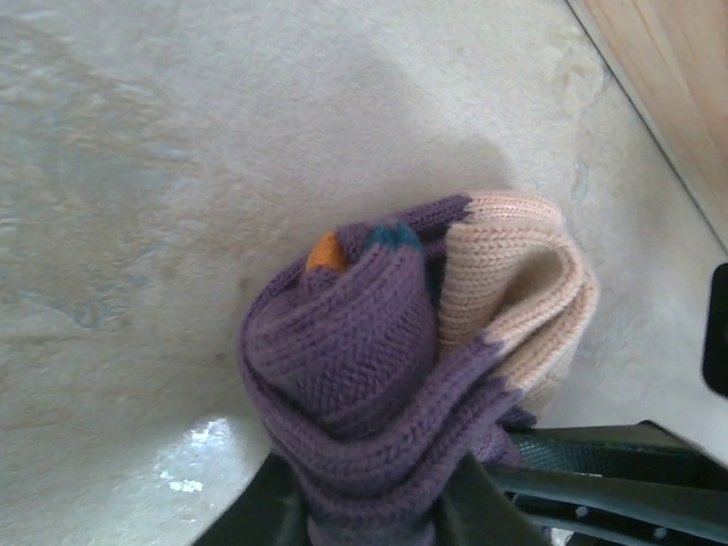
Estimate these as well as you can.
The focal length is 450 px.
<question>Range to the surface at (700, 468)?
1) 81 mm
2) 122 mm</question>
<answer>2</answer>
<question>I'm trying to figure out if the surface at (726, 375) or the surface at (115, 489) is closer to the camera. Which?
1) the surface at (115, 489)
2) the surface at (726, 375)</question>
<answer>1</answer>
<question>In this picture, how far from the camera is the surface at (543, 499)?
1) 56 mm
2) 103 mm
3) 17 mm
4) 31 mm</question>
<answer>2</answer>
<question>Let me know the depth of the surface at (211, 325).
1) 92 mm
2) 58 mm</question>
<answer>1</answer>
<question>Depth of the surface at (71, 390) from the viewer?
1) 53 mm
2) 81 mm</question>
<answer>2</answer>
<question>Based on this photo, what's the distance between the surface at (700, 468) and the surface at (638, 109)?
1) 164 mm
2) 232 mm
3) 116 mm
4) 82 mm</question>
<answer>3</answer>
